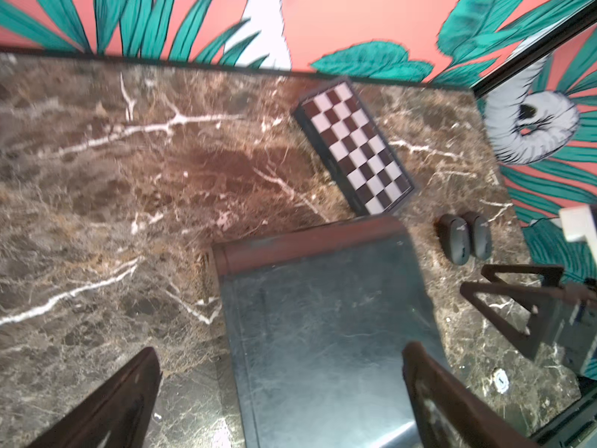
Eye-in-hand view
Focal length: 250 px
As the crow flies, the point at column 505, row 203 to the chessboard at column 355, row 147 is forty-five centimetres.
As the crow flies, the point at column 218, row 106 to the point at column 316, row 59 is twenty-three centimetres.
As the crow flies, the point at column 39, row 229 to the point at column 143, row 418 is thirty-three centimetres.
